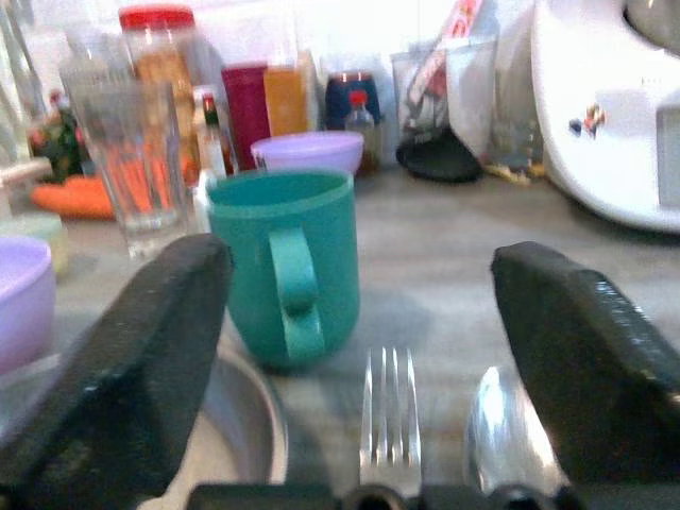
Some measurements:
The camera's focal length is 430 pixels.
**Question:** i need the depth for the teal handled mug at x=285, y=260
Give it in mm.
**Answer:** about 166 mm

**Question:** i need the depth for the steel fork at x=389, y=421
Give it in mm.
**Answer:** about 179 mm

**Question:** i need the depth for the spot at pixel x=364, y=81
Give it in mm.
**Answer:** about 574 mm

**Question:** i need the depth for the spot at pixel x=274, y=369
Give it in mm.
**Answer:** about 220 mm

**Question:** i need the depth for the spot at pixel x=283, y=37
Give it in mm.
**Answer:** about 652 mm

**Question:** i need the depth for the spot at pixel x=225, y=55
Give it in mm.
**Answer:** about 685 mm

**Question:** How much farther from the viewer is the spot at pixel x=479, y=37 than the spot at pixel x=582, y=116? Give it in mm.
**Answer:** about 179 mm

